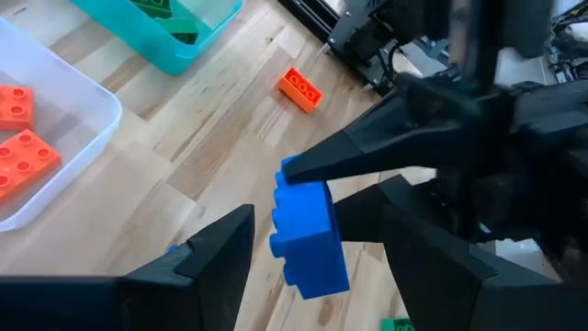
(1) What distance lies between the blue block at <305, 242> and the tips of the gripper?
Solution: 1.5 centimetres
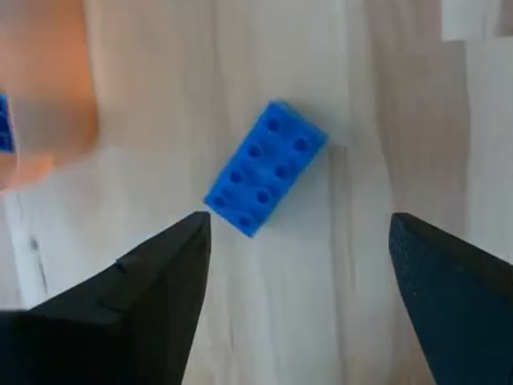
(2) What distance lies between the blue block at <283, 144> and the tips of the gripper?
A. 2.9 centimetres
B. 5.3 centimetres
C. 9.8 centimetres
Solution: C
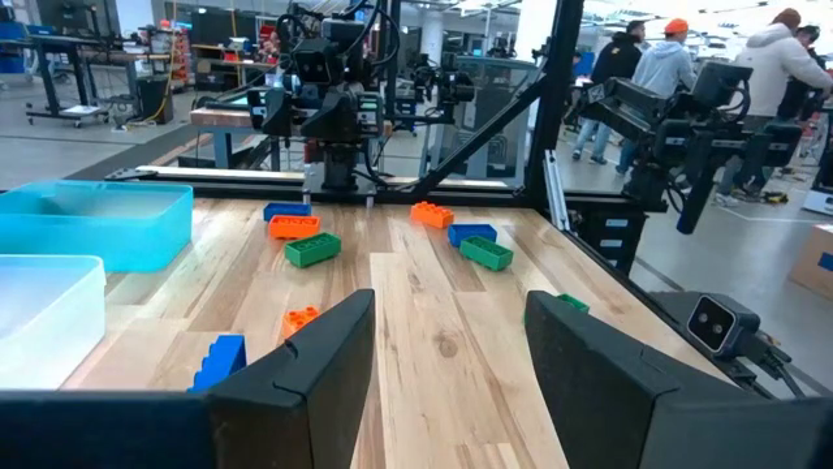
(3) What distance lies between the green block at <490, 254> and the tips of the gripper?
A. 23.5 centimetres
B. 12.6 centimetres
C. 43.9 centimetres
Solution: C
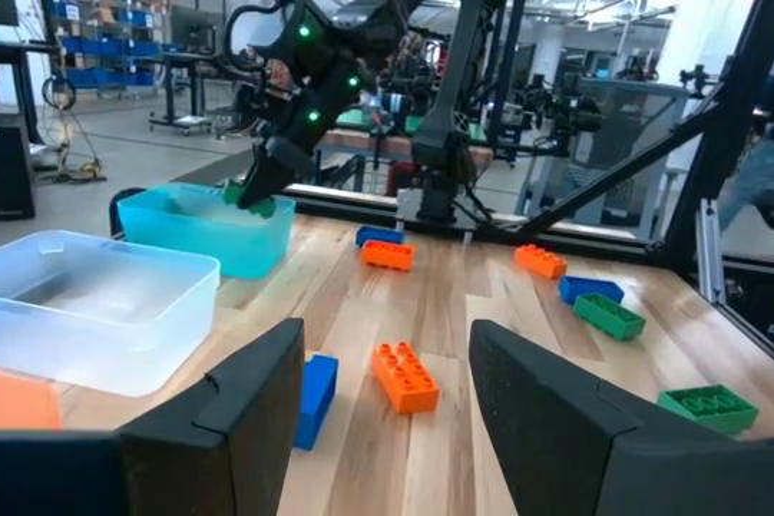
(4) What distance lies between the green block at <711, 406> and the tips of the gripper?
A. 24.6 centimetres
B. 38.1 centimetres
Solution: B
